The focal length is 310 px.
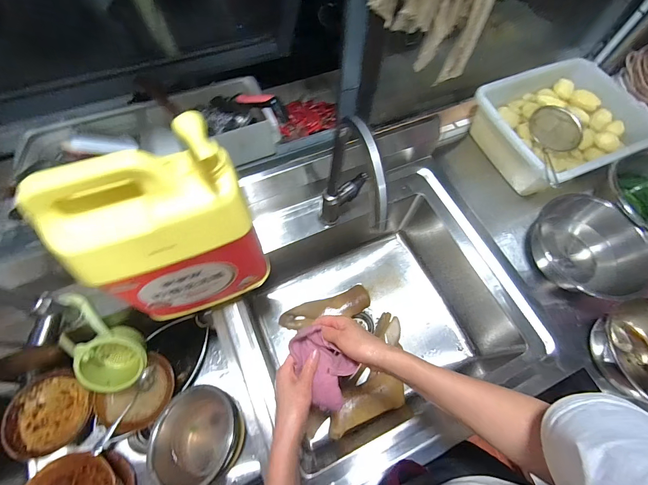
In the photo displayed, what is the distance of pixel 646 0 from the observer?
77.7 cm

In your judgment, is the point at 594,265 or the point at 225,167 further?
the point at 594,265

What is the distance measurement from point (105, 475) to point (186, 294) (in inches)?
18.39

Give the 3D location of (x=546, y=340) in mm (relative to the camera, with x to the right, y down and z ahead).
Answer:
(453, 200, 636)

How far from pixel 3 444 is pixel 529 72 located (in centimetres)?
146.3

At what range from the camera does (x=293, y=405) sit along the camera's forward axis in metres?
0.441

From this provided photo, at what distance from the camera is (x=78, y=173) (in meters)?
0.345

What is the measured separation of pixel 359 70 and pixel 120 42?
59.8cm

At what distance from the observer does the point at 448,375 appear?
403 mm

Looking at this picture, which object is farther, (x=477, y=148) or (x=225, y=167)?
(x=477, y=148)

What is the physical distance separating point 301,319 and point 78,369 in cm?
48.4

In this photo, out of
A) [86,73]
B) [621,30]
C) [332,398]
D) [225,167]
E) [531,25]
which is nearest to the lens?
[225,167]

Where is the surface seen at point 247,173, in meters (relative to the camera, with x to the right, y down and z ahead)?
(-0.180, -0.164, 0.738)

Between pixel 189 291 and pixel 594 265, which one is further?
pixel 594 265

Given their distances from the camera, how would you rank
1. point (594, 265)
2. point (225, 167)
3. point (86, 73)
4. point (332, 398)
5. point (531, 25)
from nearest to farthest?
point (225, 167)
point (332, 398)
point (594, 265)
point (86, 73)
point (531, 25)

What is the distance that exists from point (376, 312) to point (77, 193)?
2.380ft

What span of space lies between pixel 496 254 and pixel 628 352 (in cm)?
30.4

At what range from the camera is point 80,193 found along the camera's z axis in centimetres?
35.6

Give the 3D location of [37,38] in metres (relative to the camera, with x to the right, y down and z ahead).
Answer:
(-0.641, -0.457, 0.702)

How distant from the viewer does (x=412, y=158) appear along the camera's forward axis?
826 mm

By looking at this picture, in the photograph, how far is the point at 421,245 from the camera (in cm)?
88.9

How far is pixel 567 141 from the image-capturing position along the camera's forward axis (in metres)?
0.781

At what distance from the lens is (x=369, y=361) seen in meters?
0.447
